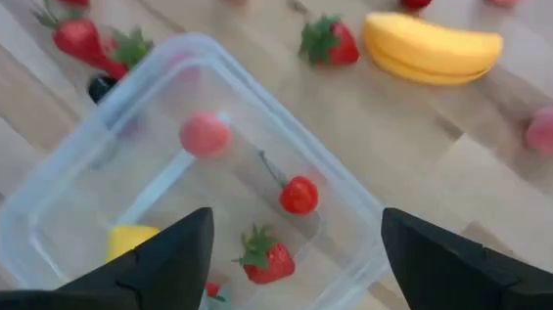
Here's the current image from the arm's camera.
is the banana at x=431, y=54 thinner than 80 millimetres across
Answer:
Yes
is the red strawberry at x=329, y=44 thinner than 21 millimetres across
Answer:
No
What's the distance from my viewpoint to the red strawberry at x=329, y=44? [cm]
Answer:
About 20.8 centimetres.
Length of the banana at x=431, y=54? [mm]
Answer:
Around 85 millimetres long.
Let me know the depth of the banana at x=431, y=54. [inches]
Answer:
The depth is 8.0 inches.
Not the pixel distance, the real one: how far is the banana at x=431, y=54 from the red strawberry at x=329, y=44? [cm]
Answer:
Best guess: 6.5 centimetres.
